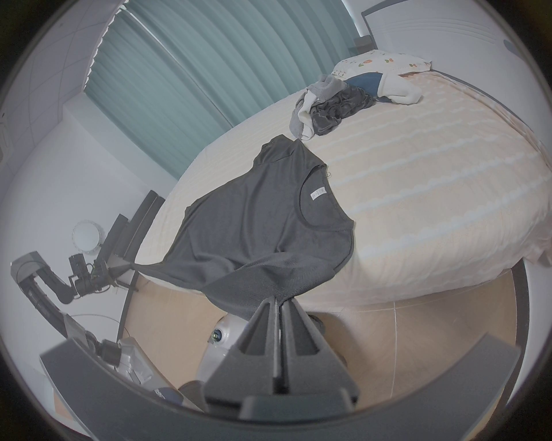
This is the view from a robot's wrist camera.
Operator: closer one? pixel column 308, row 101 / pixel column 226, row 86
Robot: pixel column 308, row 101
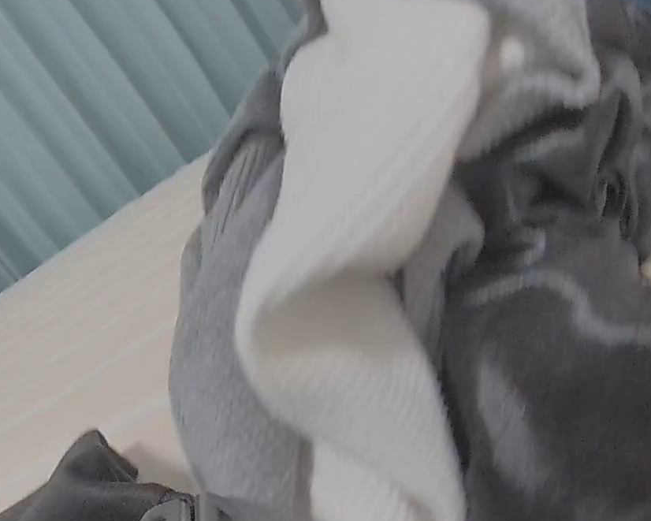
Operator: closer one? pixel column 90, row 280 / pixel column 436, row 145
Robot: pixel column 436, row 145
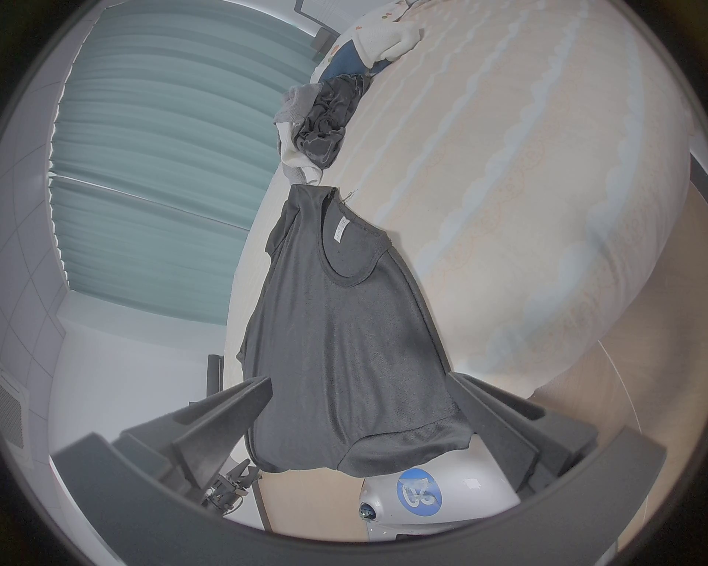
Operator: closer one? pixel column 275, row 209 / pixel column 473, row 204
Robot: pixel column 473, row 204
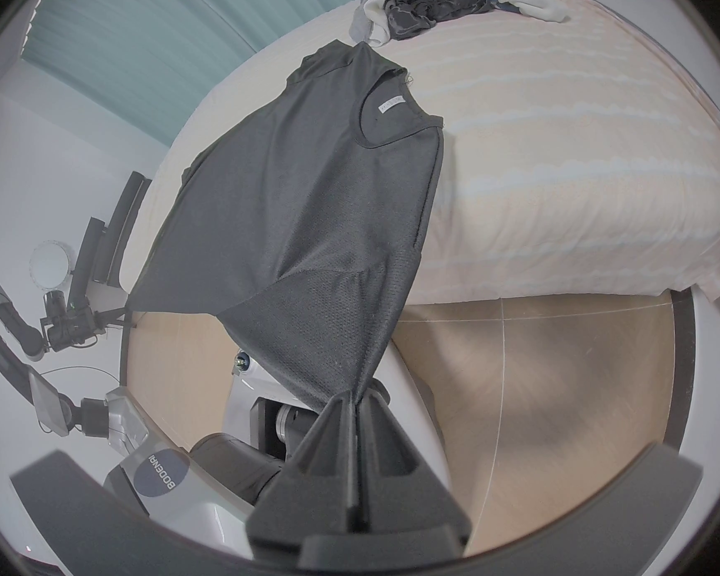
Operator: closer one? pixel column 436, row 96 / pixel column 435, row 334
Robot: pixel column 436, row 96
